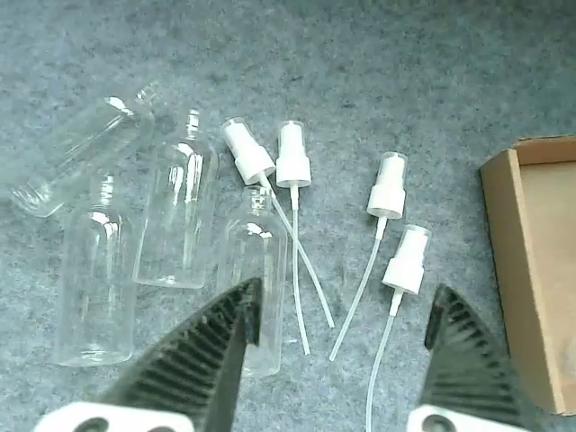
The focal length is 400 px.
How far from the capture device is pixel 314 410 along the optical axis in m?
0.254

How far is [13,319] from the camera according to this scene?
0.848 ft

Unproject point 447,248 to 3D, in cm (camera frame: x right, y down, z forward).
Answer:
(10.0, 2.2, 27.1)

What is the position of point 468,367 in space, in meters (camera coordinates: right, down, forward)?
(0.038, 0.033, 0.090)

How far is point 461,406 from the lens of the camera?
3.15 inches

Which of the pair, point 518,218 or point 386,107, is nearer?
point 518,218

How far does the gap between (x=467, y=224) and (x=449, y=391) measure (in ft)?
0.686

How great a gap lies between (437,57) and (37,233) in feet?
0.985

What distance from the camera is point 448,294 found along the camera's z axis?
117mm

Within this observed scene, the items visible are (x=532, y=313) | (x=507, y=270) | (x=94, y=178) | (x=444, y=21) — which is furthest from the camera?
(x=444, y=21)

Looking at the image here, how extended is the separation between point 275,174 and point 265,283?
74 mm

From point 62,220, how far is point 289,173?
0.153m

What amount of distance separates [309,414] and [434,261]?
0.126m

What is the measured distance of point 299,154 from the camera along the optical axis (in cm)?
26.1

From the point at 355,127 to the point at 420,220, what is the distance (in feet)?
0.256

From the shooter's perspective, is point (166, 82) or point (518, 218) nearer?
point (518, 218)

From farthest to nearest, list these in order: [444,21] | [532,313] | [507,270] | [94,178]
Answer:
[444,21] > [94,178] > [507,270] > [532,313]

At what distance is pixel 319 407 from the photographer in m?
0.254

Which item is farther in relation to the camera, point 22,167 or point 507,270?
point 22,167

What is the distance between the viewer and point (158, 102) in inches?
11.15

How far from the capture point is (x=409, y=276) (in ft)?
0.813

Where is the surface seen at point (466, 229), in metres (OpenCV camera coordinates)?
(0.113, 0.009, 0.273)

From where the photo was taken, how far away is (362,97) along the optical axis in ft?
0.941
